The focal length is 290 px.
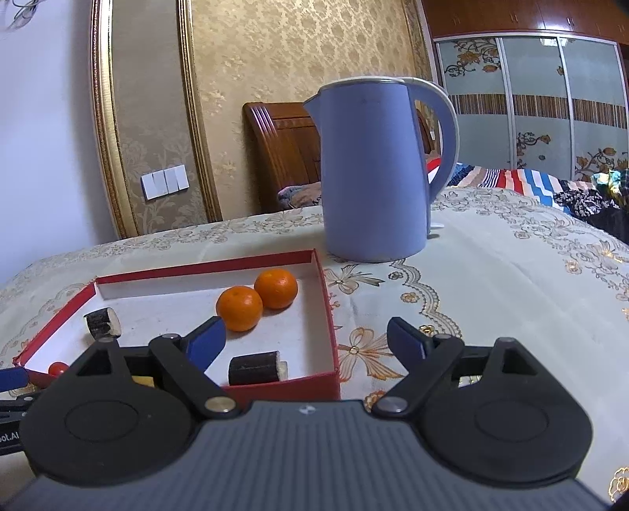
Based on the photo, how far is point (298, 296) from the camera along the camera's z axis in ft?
1.02

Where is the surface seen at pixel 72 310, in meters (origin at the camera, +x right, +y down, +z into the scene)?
(-0.303, 0.080, 0.286)

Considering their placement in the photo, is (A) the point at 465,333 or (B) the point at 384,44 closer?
(A) the point at 465,333

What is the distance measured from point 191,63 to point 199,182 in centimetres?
49.4

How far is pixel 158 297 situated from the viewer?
1.125ft

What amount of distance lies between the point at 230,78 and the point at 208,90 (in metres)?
0.13

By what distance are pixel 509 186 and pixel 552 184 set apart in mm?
315

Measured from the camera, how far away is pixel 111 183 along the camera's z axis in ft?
2.68

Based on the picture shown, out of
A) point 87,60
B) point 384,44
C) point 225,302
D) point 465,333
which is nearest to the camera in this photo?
point 465,333

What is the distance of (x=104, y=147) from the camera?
2.534 feet

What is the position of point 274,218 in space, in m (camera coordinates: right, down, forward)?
(-0.065, -0.063, 0.615)

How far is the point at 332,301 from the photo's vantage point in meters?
0.30

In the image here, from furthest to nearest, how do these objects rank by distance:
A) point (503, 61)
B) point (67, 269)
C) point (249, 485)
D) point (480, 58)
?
1. point (480, 58)
2. point (503, 61)
3. point (67, 269)
4. point (249, 485)

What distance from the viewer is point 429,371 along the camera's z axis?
6.8cm

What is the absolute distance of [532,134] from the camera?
93.45 inches

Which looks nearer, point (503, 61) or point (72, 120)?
point (72, 120)

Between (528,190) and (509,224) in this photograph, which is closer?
(509,224)

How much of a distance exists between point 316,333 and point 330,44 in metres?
1.85

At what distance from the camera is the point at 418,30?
87.49 inches

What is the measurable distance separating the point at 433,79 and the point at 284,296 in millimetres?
3192

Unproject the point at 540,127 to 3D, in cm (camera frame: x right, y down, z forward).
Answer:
(260.6, -134.9, 225.7)

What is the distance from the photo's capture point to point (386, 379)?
188 millimetres

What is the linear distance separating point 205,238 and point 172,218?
0.56 metres
